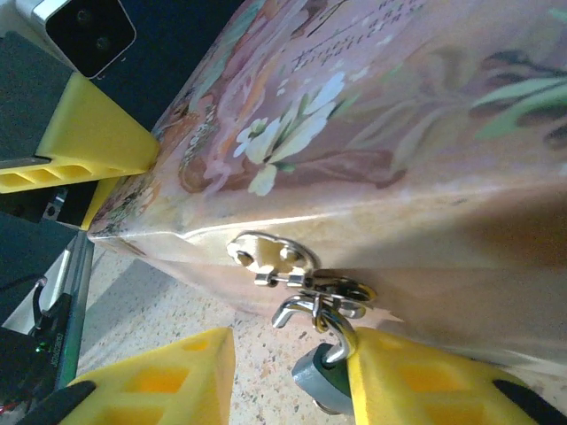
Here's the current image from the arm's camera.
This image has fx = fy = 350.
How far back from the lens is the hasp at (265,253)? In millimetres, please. 71
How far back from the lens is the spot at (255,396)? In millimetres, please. 151
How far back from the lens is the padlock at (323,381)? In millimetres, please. 89
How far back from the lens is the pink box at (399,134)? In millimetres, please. 50
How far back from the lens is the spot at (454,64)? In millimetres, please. 50
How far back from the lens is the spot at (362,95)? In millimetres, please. 62
